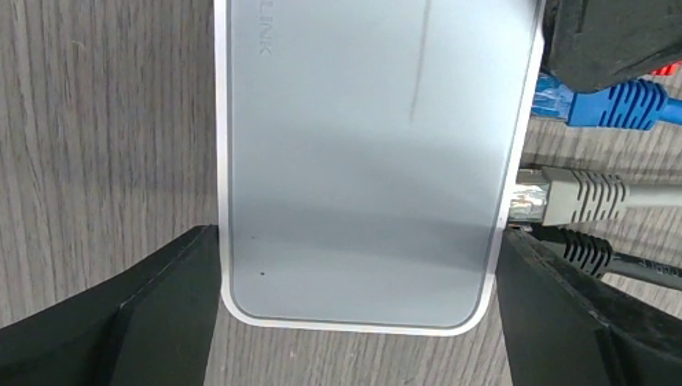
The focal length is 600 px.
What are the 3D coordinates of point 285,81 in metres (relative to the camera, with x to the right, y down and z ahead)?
(-0.012, -0.024, 0.126)

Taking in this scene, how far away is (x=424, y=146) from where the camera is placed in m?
0.133

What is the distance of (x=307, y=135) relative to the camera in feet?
0.433

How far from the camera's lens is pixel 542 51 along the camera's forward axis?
0.419ft

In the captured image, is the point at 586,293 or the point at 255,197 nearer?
the point at 586,293

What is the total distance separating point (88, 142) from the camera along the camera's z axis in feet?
0.520

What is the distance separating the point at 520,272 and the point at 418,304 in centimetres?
4.2

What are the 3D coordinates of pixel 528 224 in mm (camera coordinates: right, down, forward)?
(50, 8, 156)

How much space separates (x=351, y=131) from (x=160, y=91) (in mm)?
54

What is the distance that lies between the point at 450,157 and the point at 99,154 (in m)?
0.093

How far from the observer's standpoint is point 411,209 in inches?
5.54

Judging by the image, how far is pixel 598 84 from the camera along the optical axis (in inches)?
4.93

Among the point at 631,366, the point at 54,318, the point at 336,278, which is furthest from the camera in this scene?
the point at 336,278

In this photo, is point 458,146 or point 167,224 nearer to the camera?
point 458,146

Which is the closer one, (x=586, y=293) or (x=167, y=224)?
(x=586, y=293)

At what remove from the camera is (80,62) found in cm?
14.8

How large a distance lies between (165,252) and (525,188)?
0.289 feet

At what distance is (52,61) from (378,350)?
0.126 meters

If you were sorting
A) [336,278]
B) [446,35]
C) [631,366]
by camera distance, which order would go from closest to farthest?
[631,366] → [446,35] → [336,278]

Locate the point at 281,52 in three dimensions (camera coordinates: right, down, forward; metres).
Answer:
(-0.012, -0.029, 0.123)

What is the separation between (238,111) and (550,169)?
83 mm

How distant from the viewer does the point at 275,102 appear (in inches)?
5.05

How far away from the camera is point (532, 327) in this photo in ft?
0.355
